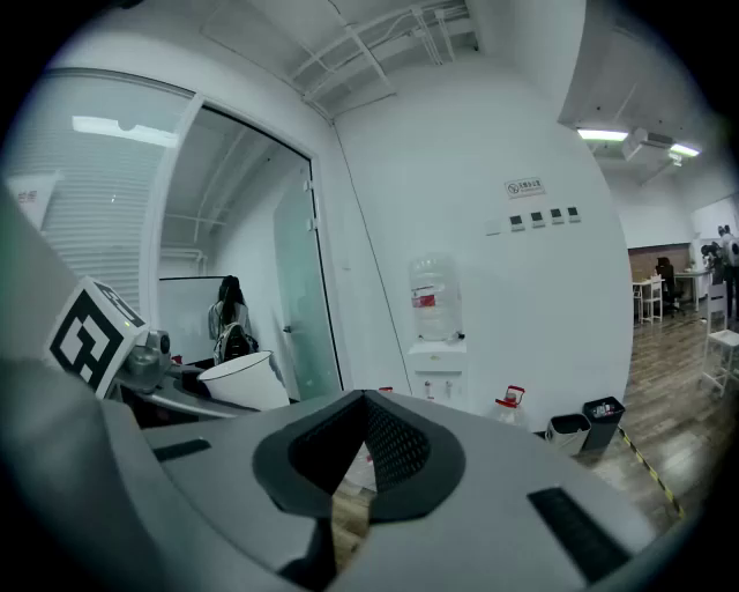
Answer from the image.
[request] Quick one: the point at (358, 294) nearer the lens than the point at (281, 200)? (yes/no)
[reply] Yes
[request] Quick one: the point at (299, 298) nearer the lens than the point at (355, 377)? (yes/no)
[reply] No
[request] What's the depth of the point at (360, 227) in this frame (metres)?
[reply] 1.25m
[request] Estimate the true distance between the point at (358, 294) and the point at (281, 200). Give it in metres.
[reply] 1.34m
